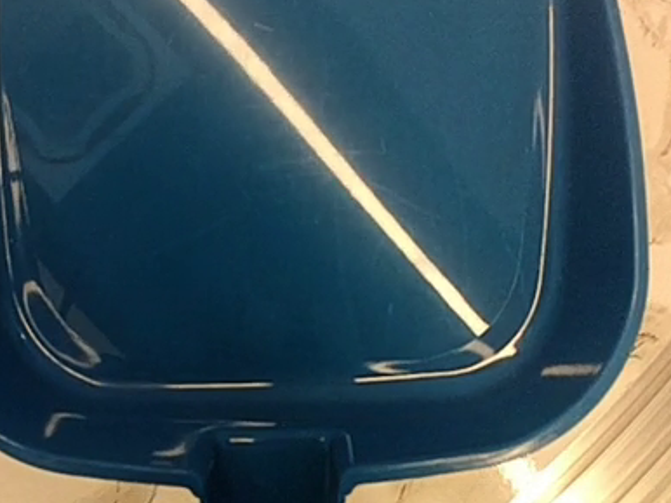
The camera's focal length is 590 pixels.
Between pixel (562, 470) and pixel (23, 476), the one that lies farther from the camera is pixel (562, 470).
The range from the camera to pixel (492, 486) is 9.0 inches.
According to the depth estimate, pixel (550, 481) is 9.2 inches from the camera.
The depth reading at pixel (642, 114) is 9.3 inches.
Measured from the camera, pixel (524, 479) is 9.1 inches away.
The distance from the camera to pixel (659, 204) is 9.4 inches.
